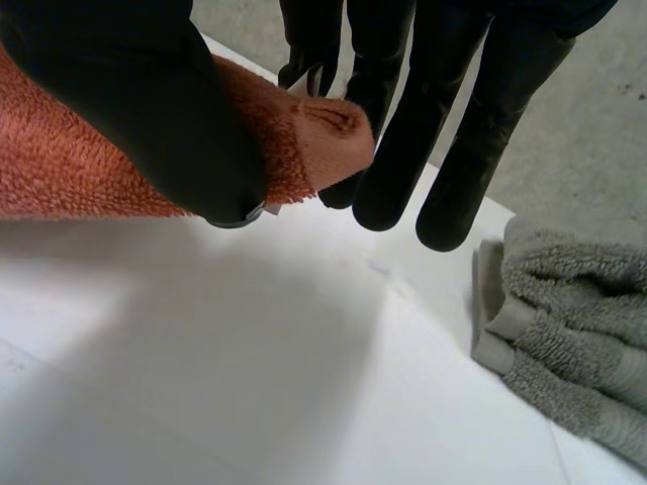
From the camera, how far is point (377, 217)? approximately 12.4 cm
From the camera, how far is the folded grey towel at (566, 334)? approximately 20.9 cm
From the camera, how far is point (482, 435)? approximately 18.1 cm
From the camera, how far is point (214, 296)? approximately 17.4 cm
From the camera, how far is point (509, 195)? approximately 60.2 cm
